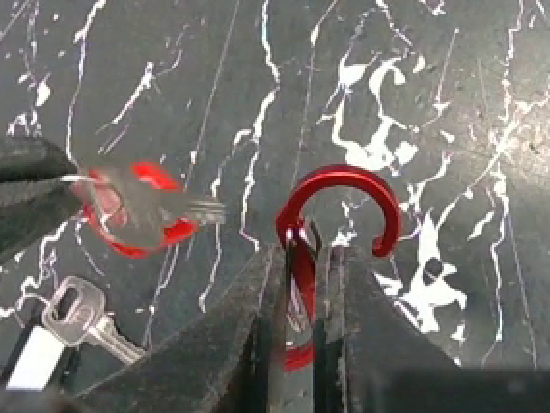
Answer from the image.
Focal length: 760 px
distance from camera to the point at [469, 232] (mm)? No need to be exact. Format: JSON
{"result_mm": 252}
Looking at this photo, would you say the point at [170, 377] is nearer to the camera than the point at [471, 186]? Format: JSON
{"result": true}
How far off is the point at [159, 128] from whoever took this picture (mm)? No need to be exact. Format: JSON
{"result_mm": 289}
